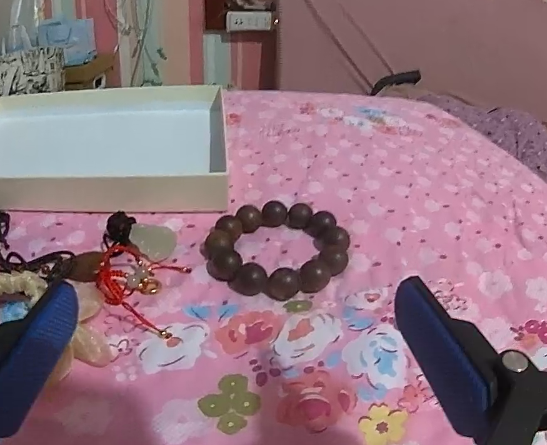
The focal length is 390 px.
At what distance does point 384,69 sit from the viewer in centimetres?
111.1

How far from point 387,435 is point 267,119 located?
0.37m

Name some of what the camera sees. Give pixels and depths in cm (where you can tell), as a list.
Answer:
- shallow white box (59, 188): 26.3 cm
- brown wooden bead bracelet (276, 248)
- pink headboard (452, 38): 110.1 cm
- patterned bag (18, 76): 71.1 cm

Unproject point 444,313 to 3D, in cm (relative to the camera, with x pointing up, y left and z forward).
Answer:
(-2.4, -4.4, 9.0)

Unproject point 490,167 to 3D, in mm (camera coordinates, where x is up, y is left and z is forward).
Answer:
(53, -245, 382)

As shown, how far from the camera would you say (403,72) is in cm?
112.3

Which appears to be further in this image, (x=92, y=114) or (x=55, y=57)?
(x=55, y=57)

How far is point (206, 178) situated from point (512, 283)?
0.23 meters

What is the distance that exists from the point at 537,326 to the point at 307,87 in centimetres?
102.4

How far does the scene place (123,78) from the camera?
1.14m

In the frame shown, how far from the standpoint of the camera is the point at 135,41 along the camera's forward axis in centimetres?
108.0

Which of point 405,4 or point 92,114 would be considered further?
point 405,4

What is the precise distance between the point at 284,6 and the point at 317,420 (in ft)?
3.60

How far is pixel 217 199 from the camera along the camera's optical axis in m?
0.29

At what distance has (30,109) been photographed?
0.43 m

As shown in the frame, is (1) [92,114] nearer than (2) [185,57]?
Yes

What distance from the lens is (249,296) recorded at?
22.5cm

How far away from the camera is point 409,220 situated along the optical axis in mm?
292
